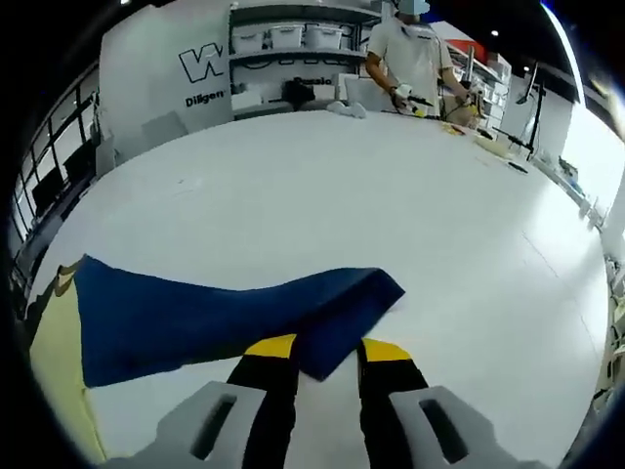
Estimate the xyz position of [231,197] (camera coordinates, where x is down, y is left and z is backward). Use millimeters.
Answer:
(-57, 111, -227)

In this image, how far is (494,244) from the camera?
0.17 m

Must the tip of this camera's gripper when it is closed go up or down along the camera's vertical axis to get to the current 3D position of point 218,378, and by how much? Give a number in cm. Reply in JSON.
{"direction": "down", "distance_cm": 2.4}

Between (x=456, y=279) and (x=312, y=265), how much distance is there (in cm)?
12.0

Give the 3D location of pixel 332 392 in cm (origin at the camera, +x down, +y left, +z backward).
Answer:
(8.0, -0.4, -9.1)

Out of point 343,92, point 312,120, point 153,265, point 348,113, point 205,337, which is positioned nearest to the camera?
point 205,337

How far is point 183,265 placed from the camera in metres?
0.15

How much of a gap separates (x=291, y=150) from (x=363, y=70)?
262.1cm

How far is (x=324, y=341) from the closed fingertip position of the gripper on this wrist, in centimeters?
2.3

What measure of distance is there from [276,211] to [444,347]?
0.624 ft

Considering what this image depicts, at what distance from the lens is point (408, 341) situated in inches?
4.38

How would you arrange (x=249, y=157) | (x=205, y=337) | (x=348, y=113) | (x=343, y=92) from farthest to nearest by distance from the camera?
(x=343, y=92) → (x=348, y=113) → (x=249, y=157) → (x=205, y=337)

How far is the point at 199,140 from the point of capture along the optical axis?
1.631 ft

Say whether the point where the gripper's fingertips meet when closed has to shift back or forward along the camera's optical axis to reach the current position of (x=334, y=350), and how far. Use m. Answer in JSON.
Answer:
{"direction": "back", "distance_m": 0.023}

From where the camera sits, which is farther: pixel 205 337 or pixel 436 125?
pixel 436 125

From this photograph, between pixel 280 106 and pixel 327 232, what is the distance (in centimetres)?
182.6

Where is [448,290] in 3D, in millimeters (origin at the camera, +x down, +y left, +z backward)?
(36, -97, -137)

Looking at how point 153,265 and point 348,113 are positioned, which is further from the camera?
point 348,113

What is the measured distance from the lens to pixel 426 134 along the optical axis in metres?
0.53

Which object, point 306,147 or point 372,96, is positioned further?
point 372,96

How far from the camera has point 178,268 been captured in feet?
0.49

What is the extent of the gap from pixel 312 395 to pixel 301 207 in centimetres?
17.0

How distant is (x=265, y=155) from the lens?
1.072 feet

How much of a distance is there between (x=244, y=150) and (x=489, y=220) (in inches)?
17.09

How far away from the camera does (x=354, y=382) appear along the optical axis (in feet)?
0.31

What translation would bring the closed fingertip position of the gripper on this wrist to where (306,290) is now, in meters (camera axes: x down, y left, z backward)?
(-0.026, 0.023, -0.001)

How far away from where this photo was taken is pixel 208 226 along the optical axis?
0.19 m
